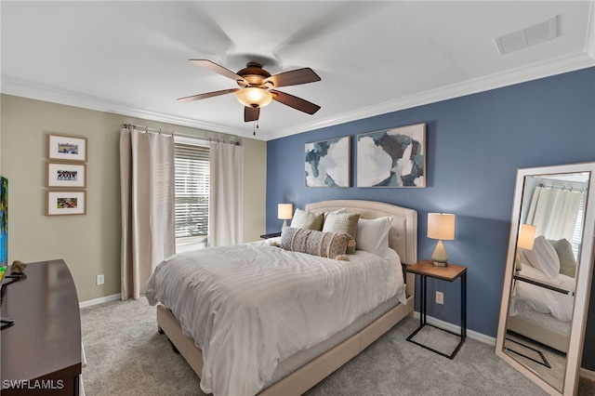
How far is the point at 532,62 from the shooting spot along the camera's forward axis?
2.28 metres

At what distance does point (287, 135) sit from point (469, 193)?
2958 millimetres

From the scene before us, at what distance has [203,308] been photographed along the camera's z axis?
1.82 meters

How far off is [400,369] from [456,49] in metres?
2.58

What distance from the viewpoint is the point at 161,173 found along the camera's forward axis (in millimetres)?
3820

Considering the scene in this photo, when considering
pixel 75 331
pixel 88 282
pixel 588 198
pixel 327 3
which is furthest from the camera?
pixel 88 282

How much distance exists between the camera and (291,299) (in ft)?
5.97

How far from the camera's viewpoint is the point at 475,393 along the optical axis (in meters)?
1.95

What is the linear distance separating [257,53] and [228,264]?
173cm

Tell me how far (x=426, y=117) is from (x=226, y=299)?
281 centimetres

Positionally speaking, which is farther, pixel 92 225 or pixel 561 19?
pixel 92 225

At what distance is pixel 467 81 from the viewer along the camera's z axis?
266 centimetres

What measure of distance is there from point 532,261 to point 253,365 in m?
2.37

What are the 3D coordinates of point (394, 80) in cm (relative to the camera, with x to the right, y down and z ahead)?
(96, -116, 267)

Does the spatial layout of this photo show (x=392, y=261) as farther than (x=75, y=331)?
Yes

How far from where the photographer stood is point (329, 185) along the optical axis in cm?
404

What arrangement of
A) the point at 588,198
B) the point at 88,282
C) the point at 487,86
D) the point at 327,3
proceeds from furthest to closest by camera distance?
1. the point at 88,282
2. the point at 487,86
3. the point at 588,198
4. the point at 327,3

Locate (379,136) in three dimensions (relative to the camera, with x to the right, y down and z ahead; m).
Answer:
(1.04, -0.78, 3.42)

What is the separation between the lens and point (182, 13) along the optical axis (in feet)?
5.55

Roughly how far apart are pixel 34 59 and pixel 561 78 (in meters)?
4.41

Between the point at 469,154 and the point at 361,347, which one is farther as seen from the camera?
the point at 469,154

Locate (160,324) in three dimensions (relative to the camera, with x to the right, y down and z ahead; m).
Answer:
(-1.30, 1.21, 2.57)

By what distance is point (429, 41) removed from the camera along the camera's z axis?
1985 mm
